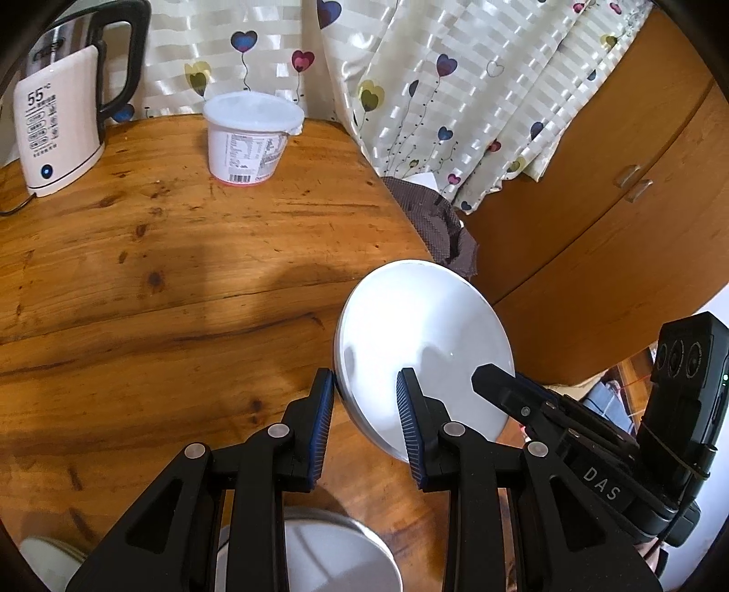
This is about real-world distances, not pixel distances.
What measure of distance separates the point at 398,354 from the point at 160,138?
0.434 meters

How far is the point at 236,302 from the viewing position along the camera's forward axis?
0.220 metres

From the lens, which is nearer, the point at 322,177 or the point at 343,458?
the point at 343,458

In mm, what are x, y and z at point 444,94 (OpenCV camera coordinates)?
(215, -548, 552)

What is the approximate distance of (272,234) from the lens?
0.887 ft

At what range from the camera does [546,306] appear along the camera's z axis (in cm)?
77.0

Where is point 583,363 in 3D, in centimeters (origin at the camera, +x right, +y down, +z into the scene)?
(71.5, 18.7, 68.2)

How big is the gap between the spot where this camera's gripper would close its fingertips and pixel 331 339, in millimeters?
114

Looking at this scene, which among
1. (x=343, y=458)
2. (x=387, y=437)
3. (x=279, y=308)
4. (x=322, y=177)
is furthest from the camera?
(x=322, y=177)

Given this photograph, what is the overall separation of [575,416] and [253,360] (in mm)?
239

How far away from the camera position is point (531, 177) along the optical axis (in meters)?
0.706

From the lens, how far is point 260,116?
22.8 cm

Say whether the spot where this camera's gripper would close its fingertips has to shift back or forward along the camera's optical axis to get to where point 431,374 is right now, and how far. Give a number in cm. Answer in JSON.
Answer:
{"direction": "forward", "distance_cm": 3.7}

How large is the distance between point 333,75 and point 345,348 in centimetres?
45.5

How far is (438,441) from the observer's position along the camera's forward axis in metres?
0.074

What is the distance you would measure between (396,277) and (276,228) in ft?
0.577

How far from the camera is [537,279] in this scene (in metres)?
0.779

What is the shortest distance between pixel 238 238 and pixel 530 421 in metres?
0.277

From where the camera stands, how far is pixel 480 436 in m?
0.072

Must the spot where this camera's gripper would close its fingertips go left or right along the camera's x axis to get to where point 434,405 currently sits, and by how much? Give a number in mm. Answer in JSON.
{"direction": "right", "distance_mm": 25}

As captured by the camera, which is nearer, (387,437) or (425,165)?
(387,437)

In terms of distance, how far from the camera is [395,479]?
19.7cm

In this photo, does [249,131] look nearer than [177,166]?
Yes

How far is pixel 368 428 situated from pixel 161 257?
9.07 inches

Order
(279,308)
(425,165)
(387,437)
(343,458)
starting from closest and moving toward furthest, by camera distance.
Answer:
1. (387,437)
2. (343,458)
3. (279,308)
4. (425,165)

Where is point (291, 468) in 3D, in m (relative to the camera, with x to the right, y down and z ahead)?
(-0.020, 0.045, 0.067)

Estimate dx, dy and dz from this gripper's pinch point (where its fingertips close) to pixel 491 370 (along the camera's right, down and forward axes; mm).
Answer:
(72, 1, 11)
